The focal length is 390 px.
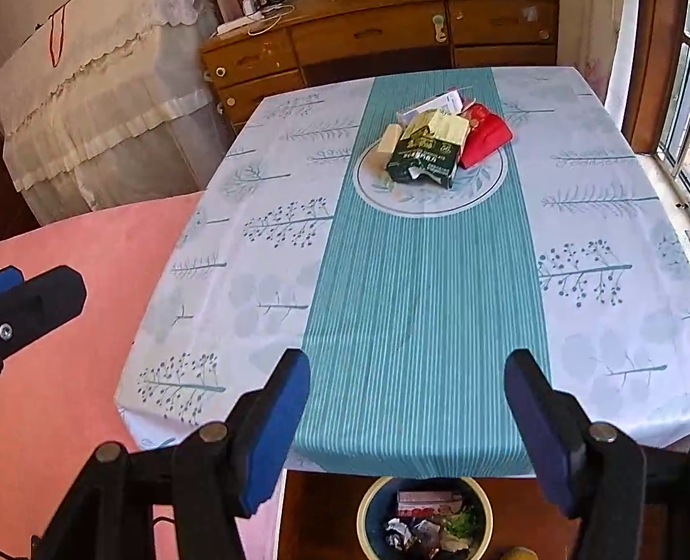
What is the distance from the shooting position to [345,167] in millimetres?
522

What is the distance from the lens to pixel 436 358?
1.064 feet

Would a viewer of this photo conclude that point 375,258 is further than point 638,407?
Yes

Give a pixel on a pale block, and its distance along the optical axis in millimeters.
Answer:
(388, 140), 471 millimeters

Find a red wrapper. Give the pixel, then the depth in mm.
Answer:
(486, 133), 452 mm

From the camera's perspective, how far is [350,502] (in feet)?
2.729

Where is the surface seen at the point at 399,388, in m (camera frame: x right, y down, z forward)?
(0.045, 0.093, 0.318)

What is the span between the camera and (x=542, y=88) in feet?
1.752

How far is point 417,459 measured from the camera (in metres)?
0.288

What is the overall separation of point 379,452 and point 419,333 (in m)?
0.114

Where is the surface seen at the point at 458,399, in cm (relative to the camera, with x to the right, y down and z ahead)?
(9.1, 10.1, 29.7)

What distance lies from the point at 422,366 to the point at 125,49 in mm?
1487

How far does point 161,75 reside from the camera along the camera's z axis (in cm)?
108.7

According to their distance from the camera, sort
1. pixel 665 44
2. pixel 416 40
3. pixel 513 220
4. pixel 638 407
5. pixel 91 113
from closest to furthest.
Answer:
pixel 638 407, pixel 513 220, pixel 665 44, pixel 416 40, pixel 91 113

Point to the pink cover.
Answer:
(76, 387)

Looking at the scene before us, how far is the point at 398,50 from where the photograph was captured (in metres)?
1.018

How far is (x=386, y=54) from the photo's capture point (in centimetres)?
103.6

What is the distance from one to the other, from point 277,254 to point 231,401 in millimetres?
181

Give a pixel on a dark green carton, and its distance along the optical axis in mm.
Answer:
(424, 158), 426 mm

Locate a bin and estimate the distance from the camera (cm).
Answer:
[424, 525], 68.3 cm

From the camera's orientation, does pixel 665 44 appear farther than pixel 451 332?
Yes

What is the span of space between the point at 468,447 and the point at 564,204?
290 mm
